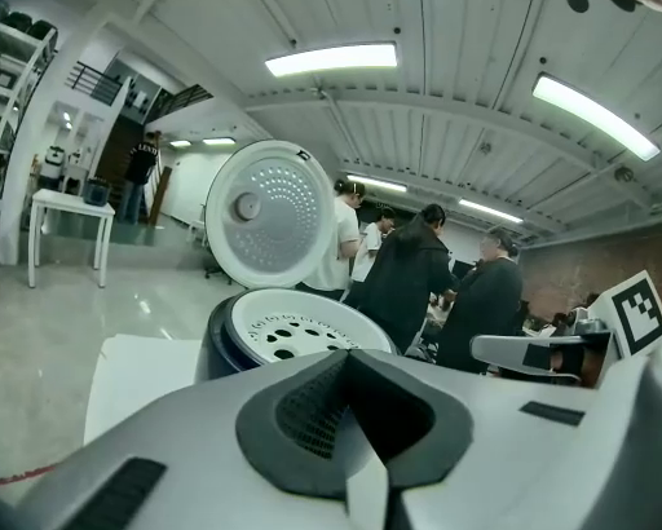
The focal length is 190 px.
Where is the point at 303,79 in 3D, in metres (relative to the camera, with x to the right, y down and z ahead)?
(-0.378, -2.210, 1.766)

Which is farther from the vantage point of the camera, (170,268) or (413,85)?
(170,268)

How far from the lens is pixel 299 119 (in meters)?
2.662

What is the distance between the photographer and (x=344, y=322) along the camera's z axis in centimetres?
33.4

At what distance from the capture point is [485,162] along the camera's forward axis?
2037 mm

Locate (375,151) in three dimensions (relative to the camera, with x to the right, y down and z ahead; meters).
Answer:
(0.761, -1.983, 3.031)

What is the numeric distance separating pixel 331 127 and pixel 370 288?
2711mm

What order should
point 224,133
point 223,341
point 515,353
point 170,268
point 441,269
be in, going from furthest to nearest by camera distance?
point 224,133, point 170,268, point 441,269, point 223,341, point 515,353

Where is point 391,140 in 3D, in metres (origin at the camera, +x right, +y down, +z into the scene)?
(0.890, -1.891, 2.529)

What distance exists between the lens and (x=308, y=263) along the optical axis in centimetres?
41.8

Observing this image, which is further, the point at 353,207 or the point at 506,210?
the point at 506,210

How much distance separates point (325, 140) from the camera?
10.255 feet

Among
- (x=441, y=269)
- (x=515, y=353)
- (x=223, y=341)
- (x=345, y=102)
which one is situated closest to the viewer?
(x=515, y=353)

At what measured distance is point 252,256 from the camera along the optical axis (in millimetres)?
319

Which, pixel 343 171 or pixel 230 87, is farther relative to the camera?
pixel 343 171

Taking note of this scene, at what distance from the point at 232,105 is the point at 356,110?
1.896 meters

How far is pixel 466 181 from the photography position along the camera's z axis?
275.6 centimetres

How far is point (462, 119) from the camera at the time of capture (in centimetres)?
138.4

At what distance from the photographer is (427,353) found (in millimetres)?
1722

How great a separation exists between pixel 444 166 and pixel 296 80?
2.503 m

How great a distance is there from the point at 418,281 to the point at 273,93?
3045mm

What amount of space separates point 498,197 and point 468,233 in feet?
4.360

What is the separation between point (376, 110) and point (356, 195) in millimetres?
1619
